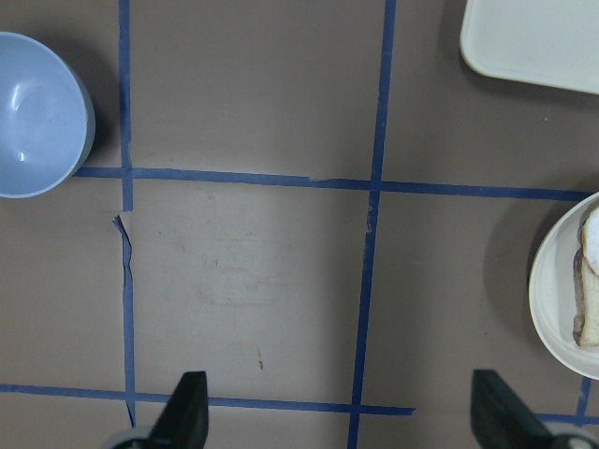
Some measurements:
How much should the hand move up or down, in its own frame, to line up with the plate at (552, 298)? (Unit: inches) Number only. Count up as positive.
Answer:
-1.9
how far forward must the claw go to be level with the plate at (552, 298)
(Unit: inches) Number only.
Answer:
10.8
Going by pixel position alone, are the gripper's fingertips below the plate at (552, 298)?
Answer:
yes
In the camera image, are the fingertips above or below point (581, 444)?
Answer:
above
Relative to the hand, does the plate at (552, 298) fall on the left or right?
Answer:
right
